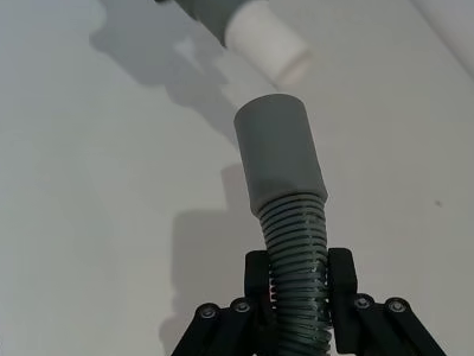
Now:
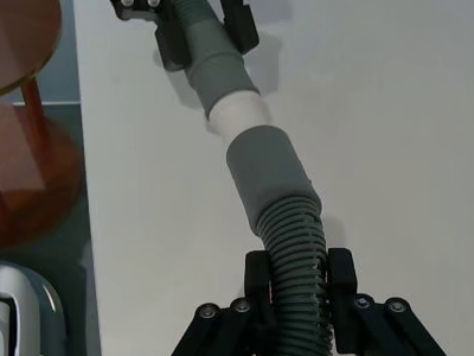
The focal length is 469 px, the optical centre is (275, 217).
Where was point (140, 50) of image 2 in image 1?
[19, 90]
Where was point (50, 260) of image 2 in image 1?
out of view
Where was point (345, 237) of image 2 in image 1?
hidden
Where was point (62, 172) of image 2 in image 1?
out of view
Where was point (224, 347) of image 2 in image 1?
on the gripper
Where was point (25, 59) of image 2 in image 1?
out of view
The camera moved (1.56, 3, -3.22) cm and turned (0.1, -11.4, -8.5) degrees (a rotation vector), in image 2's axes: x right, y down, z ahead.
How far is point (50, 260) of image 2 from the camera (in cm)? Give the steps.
Same point in image 1: out of view, so can't triangulate
Estimated depth ≈ 116.7 cm
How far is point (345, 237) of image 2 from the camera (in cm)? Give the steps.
Same point in image 1: hidden, so can't triangulate
Estimated depth ≈ 33.9 cm
